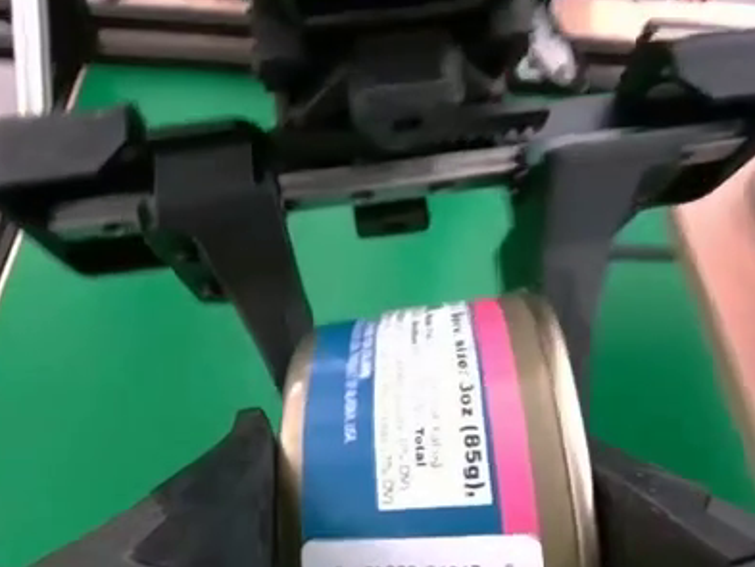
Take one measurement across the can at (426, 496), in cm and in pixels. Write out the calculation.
True size ≈ 4.3 cm
Endpoints: (279, 509), (591, 483)
Size in the image = √((591 - 279)² + (509 - 483)²) = 313 px
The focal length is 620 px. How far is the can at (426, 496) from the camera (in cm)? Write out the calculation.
Distance = focal length · true size / size in the image = 620 · 4.3 / 313 = 8.5 cm
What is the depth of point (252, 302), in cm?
13.9
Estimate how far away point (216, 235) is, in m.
0.135
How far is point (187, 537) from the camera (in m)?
0.065
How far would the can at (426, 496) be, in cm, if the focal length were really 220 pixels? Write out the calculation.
Distance = focal length · true size / size in the image = 220 · 4.3 / 313 = 3.0 cm
